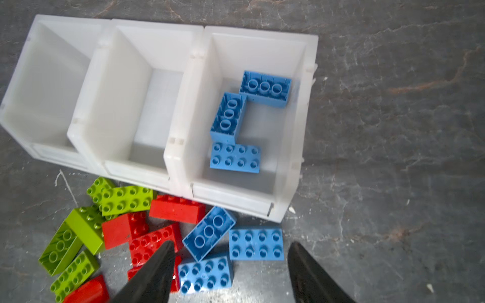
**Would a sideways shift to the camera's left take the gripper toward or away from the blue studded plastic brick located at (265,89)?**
Away from.

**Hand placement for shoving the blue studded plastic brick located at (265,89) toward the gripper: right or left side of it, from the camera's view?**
Right.

